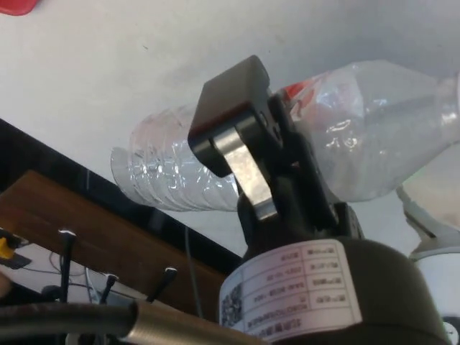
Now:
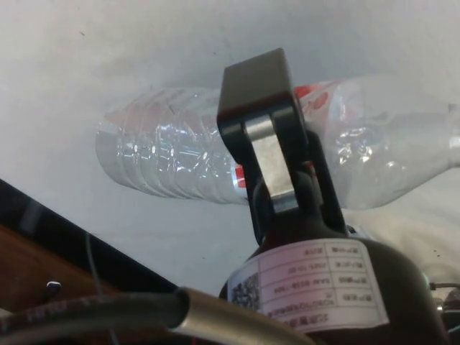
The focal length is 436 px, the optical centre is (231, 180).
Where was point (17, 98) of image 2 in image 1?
[105, 110]
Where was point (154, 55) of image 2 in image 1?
[212, 60]
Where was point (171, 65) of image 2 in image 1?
[229, 67]
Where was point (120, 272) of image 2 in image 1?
[227, 261]
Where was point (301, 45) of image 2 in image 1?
[359, 33]
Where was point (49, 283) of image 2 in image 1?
[167, 269]
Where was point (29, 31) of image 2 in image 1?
[102, 50]
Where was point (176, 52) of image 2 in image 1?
[232, 55]
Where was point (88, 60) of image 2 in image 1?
[155, 70]
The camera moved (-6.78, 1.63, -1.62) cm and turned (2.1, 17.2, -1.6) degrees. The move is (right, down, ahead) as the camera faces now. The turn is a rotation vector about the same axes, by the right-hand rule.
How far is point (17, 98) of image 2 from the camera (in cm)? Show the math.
Match in image 1: (105, 110)
Lens distortion: small
Without the rotation = (105, 110) rotated by (-2.1, -17.2, 1.6) degrees = (-52, 111)
Disparity in x = -52 - 17 = -69 px
Pixels from centre = -52 - 231 = -283 px
Depth = (focal length * move right - pixels from centre * move ahead) / disparity = (436 * (-6.78) - (-283) * (-1.62)) / (-69) = (-2956.08 - 458.46) / (-69) = -3414.54 / (-69) = 49.5 cm
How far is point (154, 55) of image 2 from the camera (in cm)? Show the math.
Match in image 1: (212, 60)
Lens distortion: small
Without the rotation = (212, 60) rotated by (-2.1, -17.2, 1.6) degrees = (79, 68)
Disparity in x = 79 - 154 = -75 px
Pixels from centre = 79 - 231 = -152 px
Depth = (focal length * move right - pixels from centre * move ahead) / disparity = (436 * (-6.78) - (-152) * (-1.62)) / (-75) = (-2956.08 - 246.24) / (-75) = -3202.32 / (-75) = 42.7 cm
